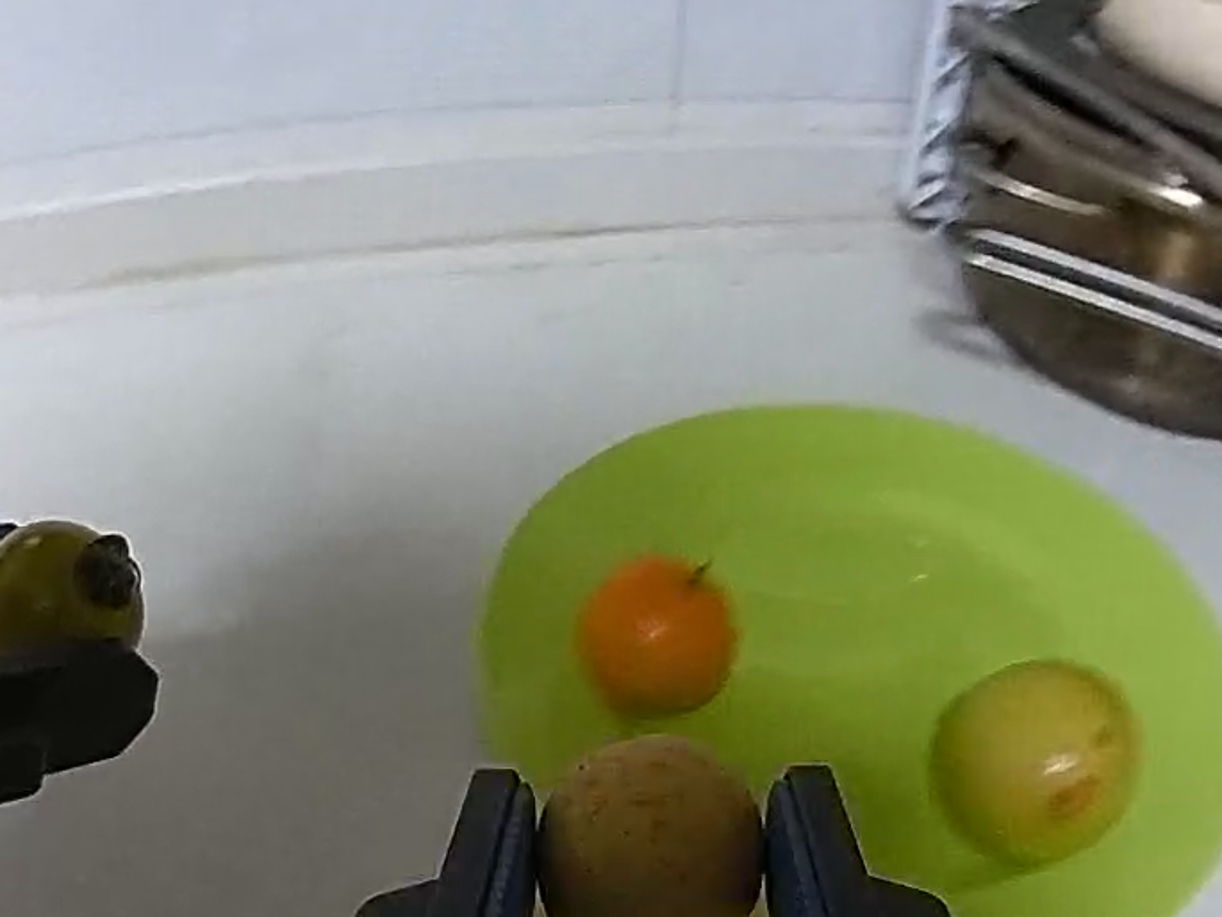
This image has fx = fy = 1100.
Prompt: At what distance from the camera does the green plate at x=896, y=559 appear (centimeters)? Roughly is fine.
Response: Maybe 35 cm.

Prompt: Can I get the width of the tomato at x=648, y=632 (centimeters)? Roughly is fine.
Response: Just about 4 cm.

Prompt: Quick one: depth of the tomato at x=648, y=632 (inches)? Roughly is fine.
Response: About 11 in from the camera.

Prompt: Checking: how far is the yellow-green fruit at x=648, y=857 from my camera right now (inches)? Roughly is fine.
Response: Approximately 4 in.

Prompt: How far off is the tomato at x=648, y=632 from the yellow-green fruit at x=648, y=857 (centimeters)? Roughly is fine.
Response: That's roughly 16 cm.

